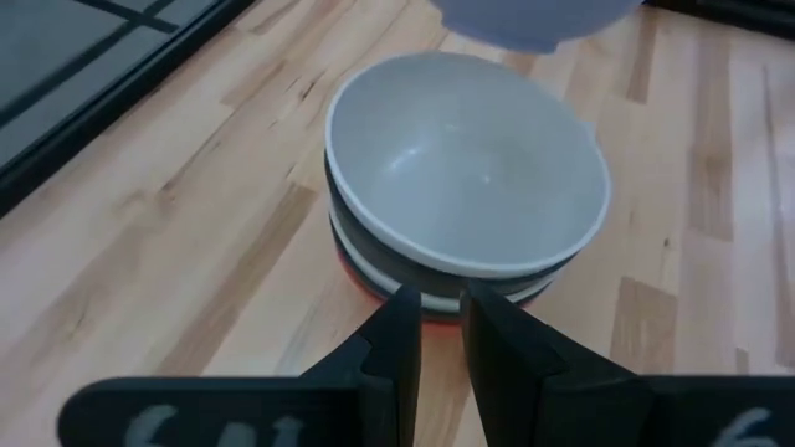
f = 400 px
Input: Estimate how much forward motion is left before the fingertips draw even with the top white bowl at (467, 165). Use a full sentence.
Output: Ignoring sideways offset, the top white bowl at (467, 165) is ahead of the fingertips along the gripper's axis by 15.8 cm.
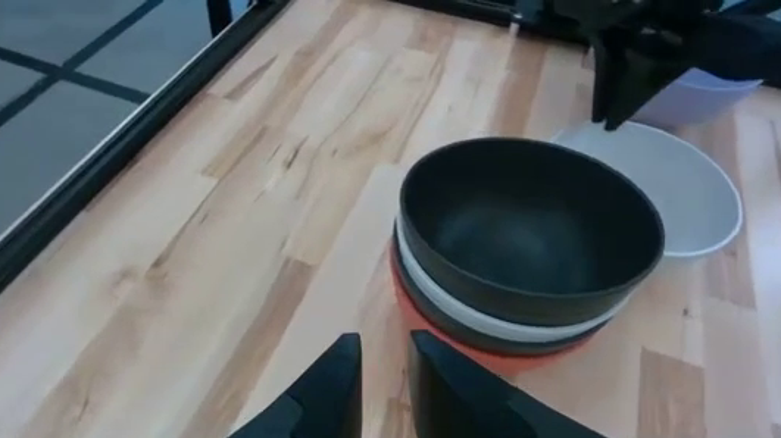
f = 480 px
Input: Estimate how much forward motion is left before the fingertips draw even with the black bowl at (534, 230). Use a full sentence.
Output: Ignoring sideways offset, the black bowl at (534, 230) is ahead of the fingertips along the gripper's axis by 23.6 cm.
